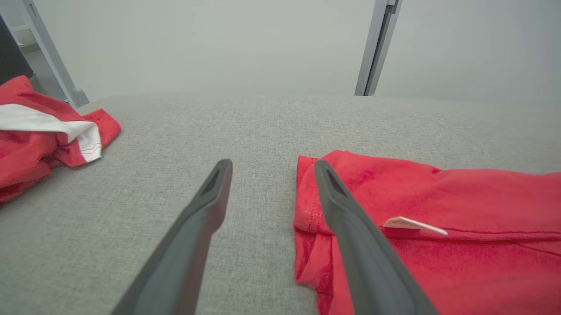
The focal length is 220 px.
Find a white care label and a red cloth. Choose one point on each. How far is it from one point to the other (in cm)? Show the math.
White care label: pixel (398, 222), depth ≈ 15.1 cm
Red cloth: pixel (485, 269), depth ≈ 13.5 cm
Offset in the image plane ≈ 5.9 cm
Depth offset = 15.1 − 13.5 = 1.6 cm
Straight-line distance = √(offset in the image plane² + depth offset²) = √(5.9² + 1.6²) = 6.1 cm
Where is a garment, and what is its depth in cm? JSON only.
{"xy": [51, 138], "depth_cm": 20.4}
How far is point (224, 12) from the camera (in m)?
0.572
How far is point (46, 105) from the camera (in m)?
0.215
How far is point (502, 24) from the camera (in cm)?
53.3
